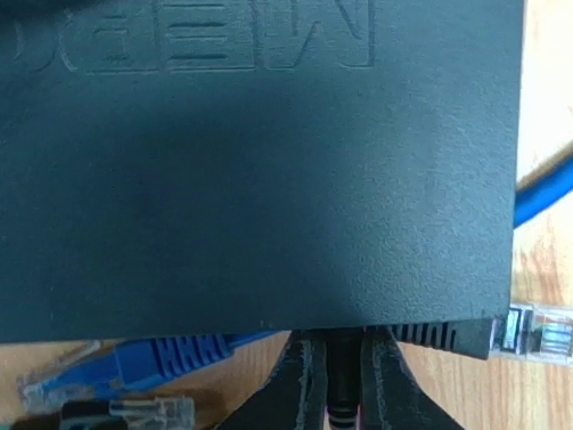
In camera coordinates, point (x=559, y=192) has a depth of 0.150 metres.
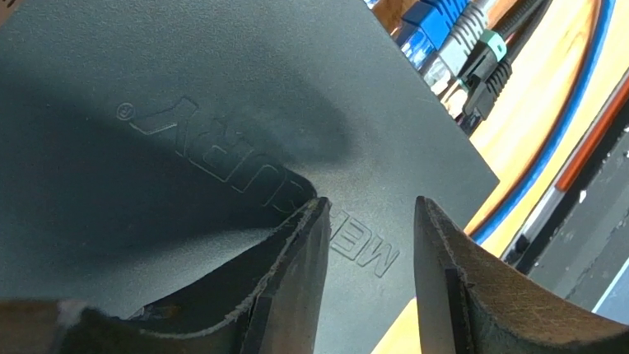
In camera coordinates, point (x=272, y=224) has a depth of 0.144 metres.
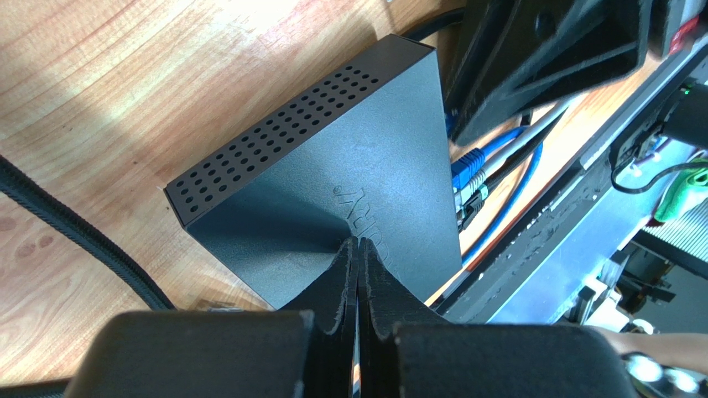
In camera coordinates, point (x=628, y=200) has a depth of 0.578 metres.
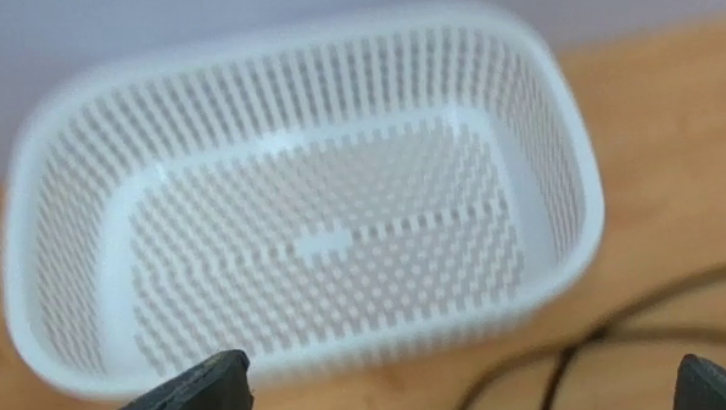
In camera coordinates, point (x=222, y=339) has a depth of 0.554 metres.
